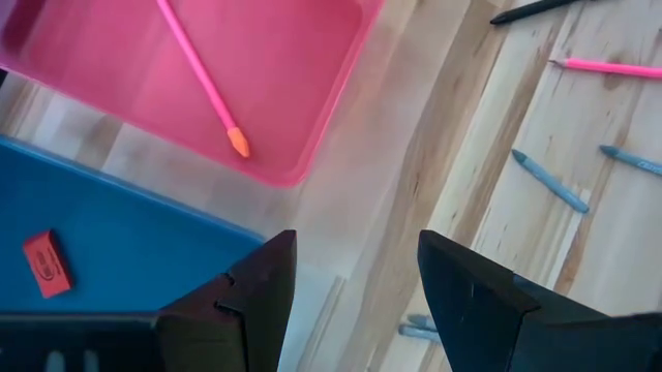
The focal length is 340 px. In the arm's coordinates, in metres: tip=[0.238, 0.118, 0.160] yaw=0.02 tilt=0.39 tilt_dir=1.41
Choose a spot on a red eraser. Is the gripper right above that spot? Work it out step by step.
Red eraser: pixel (47, 262)
Spot straight below the gripper: (330, 219)
Error right in the image ≈ -0.222 m
Error up in the image ≈ -0.032 m
Image right, in the arm's axes = (cos(yaw), sin(yaw)) = (cos(0.02), sin(0.02)) = (1.000, 0.020)
Image up, in the arm's axes = (-sin(yaw), cos(yaw)) = (-0.020, 1.000)
Move = error right × image right + error up × image up = -0.222 × (1.000, 0.020) + (-0.032) × (-0.020, 1.000) = (-0.221, -0.036) m
Target = tip + move = (0.238, 0.118) + (-0.221, -0.036) = (0.017, 0.082) m
Length of the move = √((-0.221)² + (-0.036)²) = 0.224 m
Lined up (within 0.02 m)? 0.224 ≥ 0.02, so no
